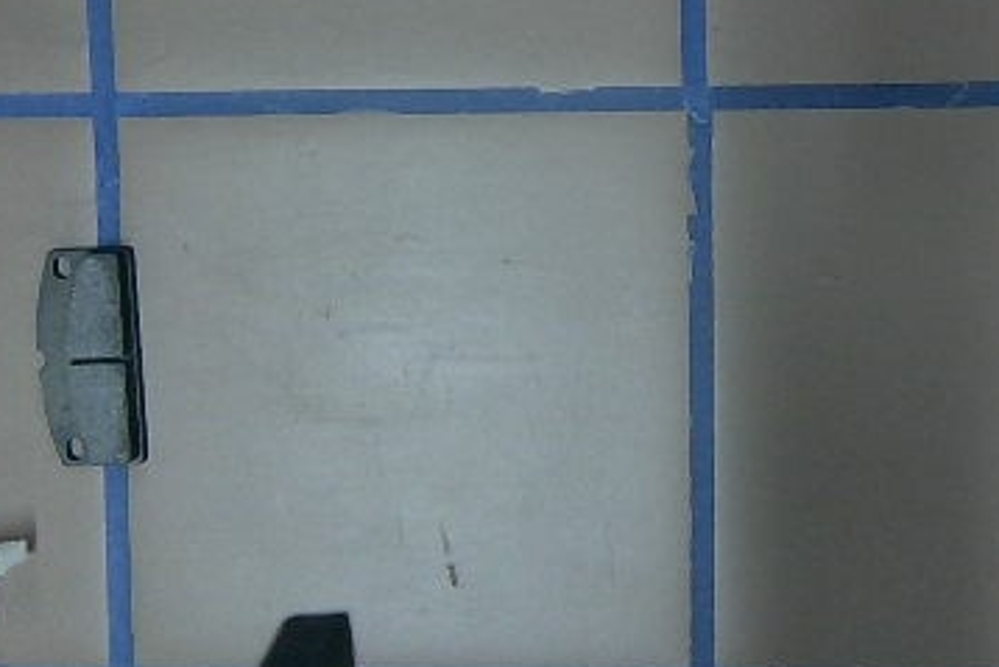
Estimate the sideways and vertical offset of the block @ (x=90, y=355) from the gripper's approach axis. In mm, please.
Move the gripper 237 millimetres to the left and 58 millimetres down.
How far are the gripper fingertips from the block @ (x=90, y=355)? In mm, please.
Something like 430 millimetres.
